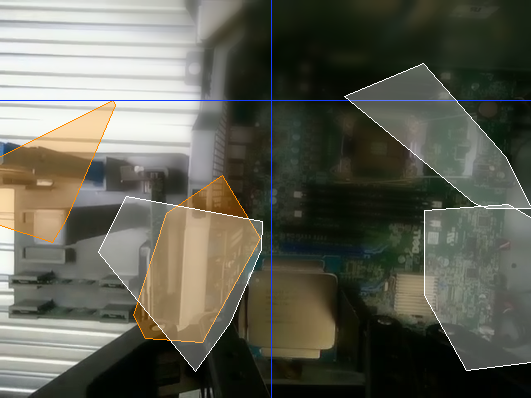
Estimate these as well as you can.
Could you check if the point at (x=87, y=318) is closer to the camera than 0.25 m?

nope

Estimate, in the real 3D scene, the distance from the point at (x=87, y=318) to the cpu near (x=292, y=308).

about 0.341 m

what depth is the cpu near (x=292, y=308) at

about 0.136 m

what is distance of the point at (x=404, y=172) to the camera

about 0.359 m

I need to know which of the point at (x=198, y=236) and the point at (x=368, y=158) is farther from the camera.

the point at (x=368, y=158)

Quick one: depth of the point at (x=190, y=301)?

about 0.223 m

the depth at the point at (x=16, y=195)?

about 0.401 m

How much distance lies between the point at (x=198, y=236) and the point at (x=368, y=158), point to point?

about 0.225 m

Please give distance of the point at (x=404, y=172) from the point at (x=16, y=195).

about 0.465 m

